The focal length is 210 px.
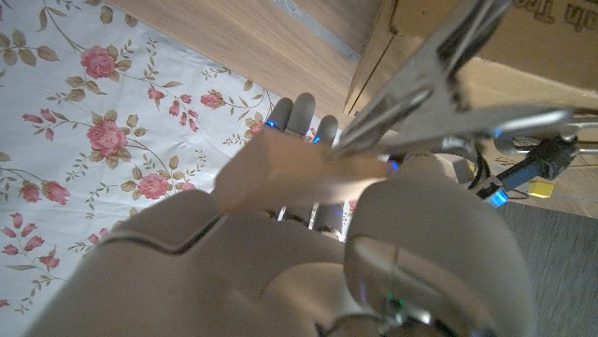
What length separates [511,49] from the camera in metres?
0.11

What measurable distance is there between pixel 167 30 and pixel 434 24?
42.0cm

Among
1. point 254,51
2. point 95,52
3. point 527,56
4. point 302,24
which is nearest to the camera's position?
point 527,56

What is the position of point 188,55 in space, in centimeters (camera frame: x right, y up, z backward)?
(-22.7, 21.9, -41.2)

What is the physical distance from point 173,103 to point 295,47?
0.935 feet

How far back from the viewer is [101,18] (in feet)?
1.16

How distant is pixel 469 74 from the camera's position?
11.9cm

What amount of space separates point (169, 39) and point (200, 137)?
0.17 metres

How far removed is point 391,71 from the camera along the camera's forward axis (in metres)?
0.14

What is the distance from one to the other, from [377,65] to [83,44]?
0.49 meters

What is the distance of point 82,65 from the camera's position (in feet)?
1.17

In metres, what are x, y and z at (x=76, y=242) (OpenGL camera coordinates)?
(-0.419, -0.115, -0.385)

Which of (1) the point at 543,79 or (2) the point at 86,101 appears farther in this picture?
(2) the point at 86,101

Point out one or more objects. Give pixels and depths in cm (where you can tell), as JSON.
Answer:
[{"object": "box", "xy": [523, 37], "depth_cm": 10.8}, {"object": "metal clip", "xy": [448, 80]}]

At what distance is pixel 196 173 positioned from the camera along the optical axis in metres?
0.45

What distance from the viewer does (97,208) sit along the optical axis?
1.282 feet

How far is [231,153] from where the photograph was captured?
0.47m

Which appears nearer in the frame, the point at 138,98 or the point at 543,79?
the point at 543,79
